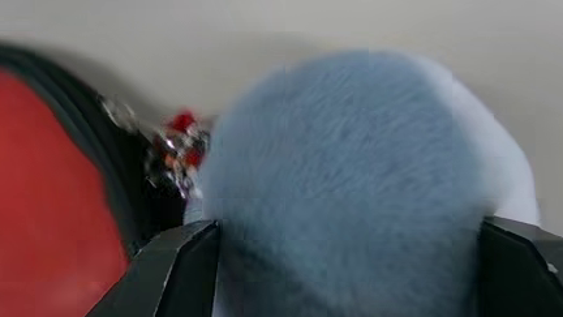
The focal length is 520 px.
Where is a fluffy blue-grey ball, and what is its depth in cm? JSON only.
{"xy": [351, 228], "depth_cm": 8.8}
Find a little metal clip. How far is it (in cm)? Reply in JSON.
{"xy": [171, 154], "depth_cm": 13.7}
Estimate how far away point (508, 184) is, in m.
0.094
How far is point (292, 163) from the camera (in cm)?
9.2
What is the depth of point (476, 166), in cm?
9.0
